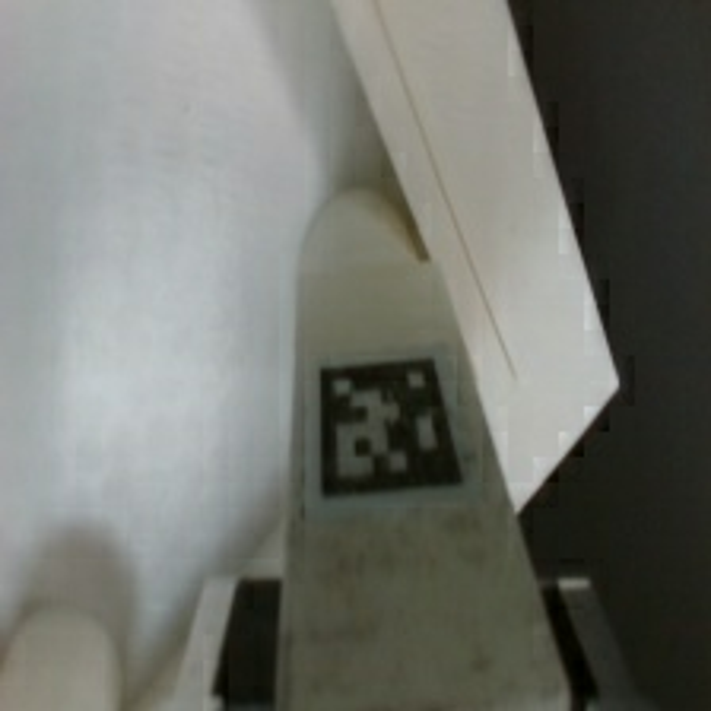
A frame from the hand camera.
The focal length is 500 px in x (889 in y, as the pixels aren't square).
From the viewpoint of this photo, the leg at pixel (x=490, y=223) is 11 centimeters away.
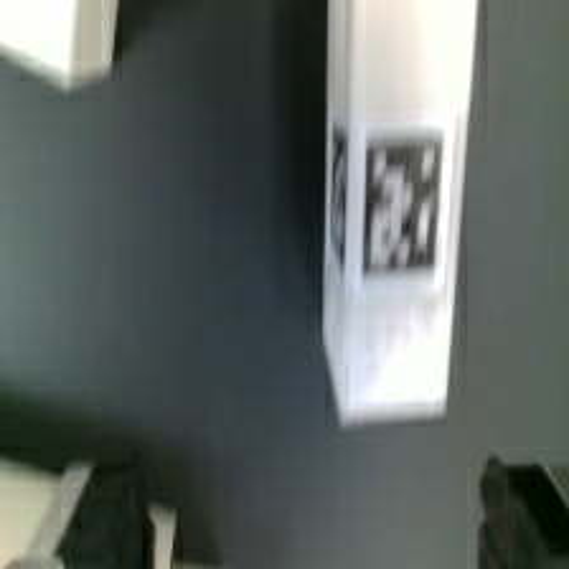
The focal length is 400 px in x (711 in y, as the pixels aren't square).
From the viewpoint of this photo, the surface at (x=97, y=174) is 12 centimeters away.
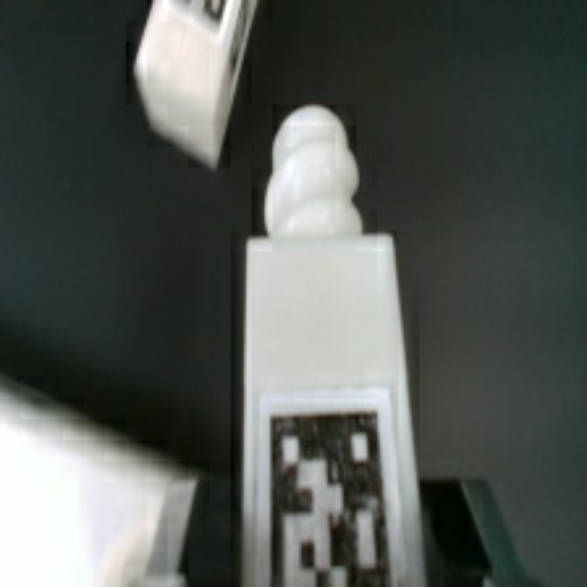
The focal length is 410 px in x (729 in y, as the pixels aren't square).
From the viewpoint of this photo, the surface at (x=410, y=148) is 20 centimeters away.
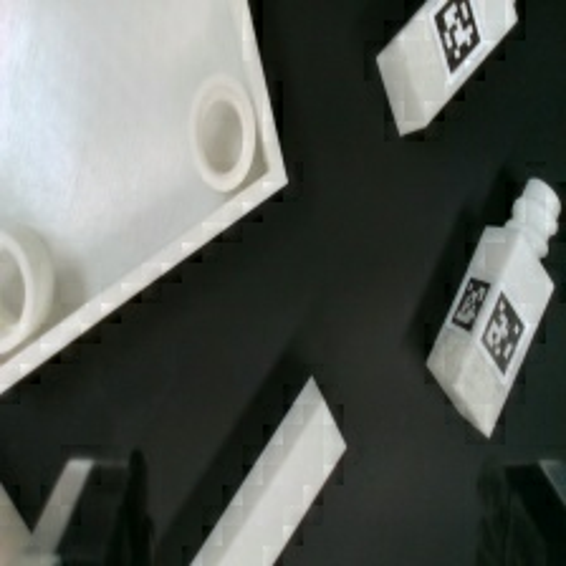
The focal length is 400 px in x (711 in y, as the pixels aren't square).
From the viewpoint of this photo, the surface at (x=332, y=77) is 23 centimeters away.
